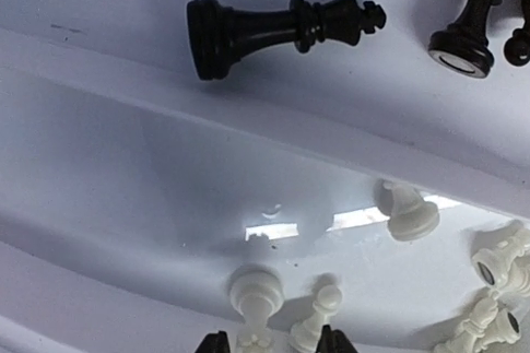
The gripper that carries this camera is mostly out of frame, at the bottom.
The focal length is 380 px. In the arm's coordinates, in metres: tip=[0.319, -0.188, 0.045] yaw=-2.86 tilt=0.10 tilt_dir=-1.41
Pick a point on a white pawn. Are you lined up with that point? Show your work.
White pawn: at (305, 333)
Going straight down, the gripper lands at: (273, 295)
Error right in the image ≈ 0.011 m
Error up in the image ≈ -0.016 m
Image right, in the arm's axes = (cos(yaw), sin(yaw)) = (cos(-2.86), sin(-2.86)) = (-0.961, -0.278)
Image up, in the arm's axes = (-sin(yaw), cos(yaw)) = (0.278, -0.961)
Move = error right × image right + error up × image up = 0.011 × (-0.961, -0.278) + (-0.016) × (0.278, -0.961) = (-0.015, 0.012) m
Goal = tip + move = (0.319, -0.188) + (-0.015, 0.012) = (0.304, -0.176) m
Distance to move = √((-0.015)² + 0.012²) = 0.019 m
Lined up (within 0.02 m)? 0.019 < 0.02, so yes
